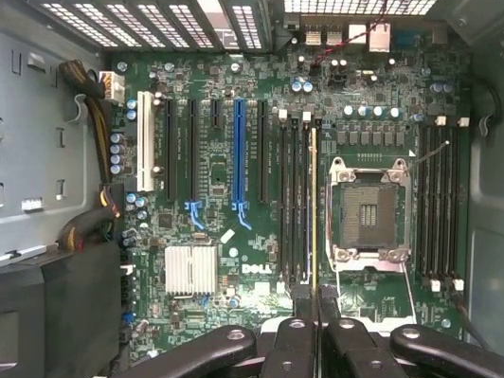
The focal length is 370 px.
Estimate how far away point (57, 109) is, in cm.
26.8
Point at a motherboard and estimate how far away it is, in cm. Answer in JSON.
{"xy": [285, 169], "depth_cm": 33.3}
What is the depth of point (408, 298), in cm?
34.0
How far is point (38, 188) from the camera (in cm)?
25.0
